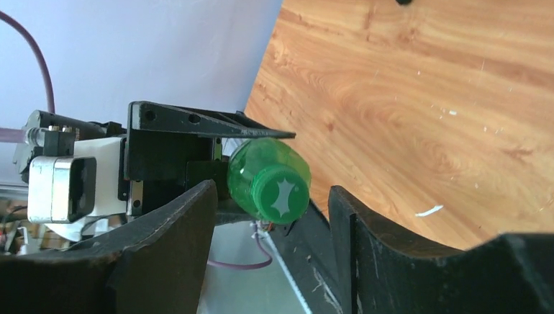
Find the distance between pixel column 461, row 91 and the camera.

approx. 31.0 centimetres

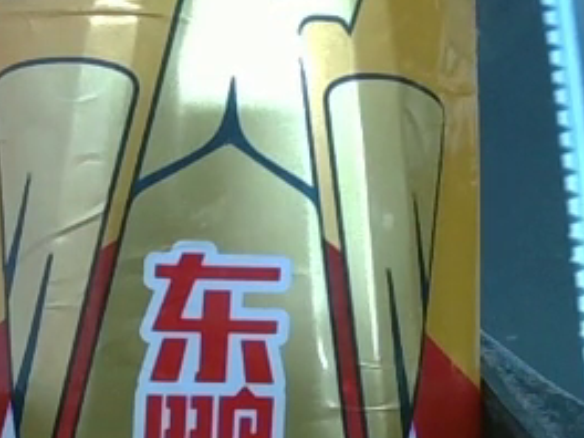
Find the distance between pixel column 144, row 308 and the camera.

approx. 9.1 centimetres

